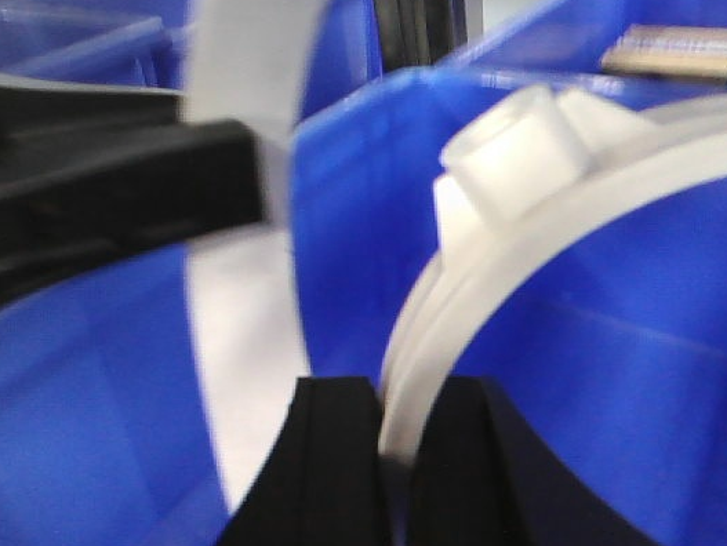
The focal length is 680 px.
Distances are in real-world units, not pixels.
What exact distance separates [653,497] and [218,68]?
0.316 m

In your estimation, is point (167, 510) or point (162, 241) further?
point (167, 510)

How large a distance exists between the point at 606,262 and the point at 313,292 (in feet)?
0.649

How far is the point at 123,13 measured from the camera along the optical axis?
0.926 m

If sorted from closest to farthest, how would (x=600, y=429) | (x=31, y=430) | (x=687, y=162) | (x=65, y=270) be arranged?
(x=687, y=162)
(x=65, y=270)
(x=31, y=430)
(x=600, y=429)

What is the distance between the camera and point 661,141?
3.86 inches

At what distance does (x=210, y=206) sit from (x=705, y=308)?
0.375 meters

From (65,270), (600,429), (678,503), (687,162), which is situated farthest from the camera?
(600,429)

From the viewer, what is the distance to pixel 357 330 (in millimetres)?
478

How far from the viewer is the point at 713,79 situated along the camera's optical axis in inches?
25.47

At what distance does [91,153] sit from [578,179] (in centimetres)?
10.3

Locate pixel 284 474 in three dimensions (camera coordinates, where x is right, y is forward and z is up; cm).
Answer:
(-1.0, 8.9, -2.6)

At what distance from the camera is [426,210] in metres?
0.516

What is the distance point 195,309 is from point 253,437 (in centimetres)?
3.7

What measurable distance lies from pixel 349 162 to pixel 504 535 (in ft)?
1.160

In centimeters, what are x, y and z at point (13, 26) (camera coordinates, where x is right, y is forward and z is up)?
(-34.8, 69.3, 24.6)

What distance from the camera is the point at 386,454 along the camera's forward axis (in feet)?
0.321

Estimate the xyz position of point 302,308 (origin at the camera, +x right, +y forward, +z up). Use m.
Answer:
(-0.038, 0.426, -0.022)

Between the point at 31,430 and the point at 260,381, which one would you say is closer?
the point at 260,381

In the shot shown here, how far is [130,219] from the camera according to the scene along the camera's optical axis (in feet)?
0.497

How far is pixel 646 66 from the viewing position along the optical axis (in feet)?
2.216

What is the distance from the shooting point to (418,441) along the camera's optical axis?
3.86 inches

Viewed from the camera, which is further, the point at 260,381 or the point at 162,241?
the point at 260,381
